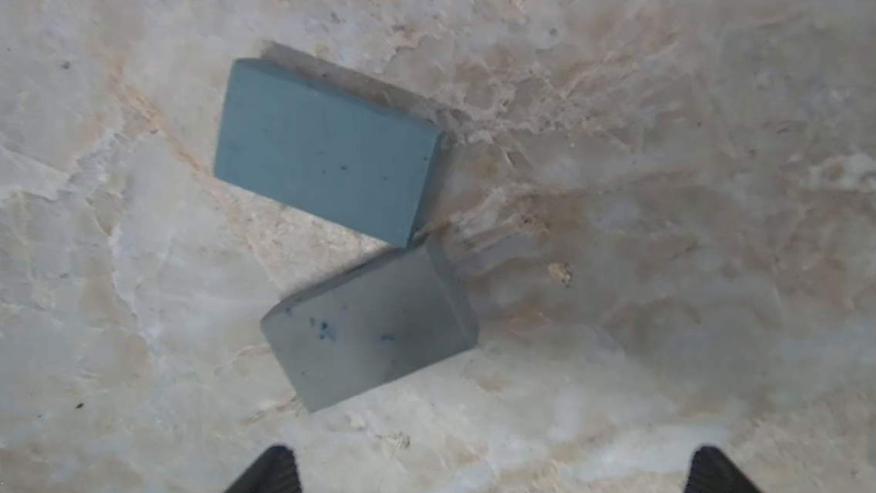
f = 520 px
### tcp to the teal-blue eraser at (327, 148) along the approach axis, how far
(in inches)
~1.4 in

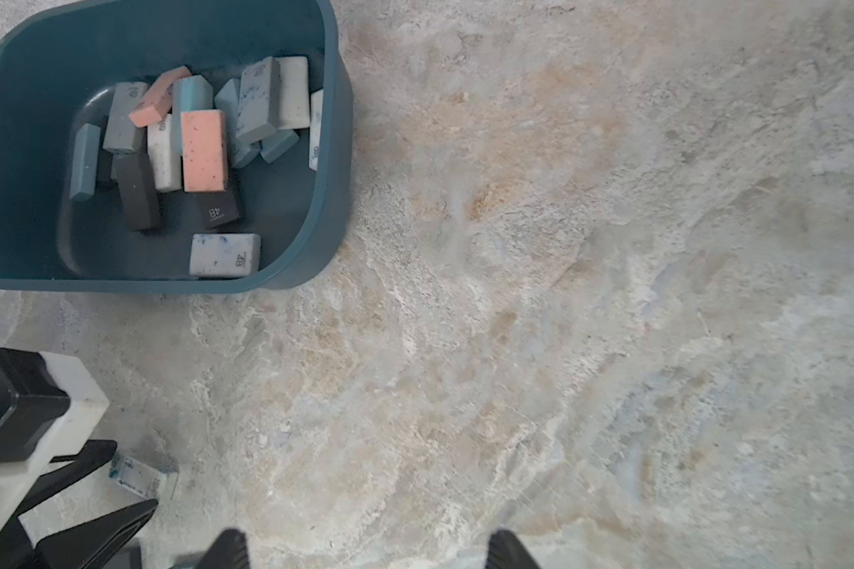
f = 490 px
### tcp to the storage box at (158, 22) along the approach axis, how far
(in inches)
~10.5 in

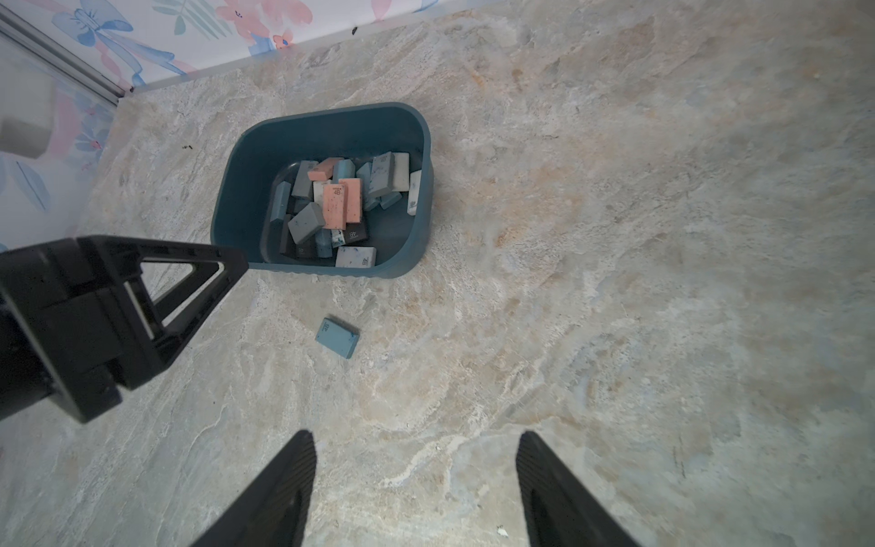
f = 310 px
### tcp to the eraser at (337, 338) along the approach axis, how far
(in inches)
~7.9 in

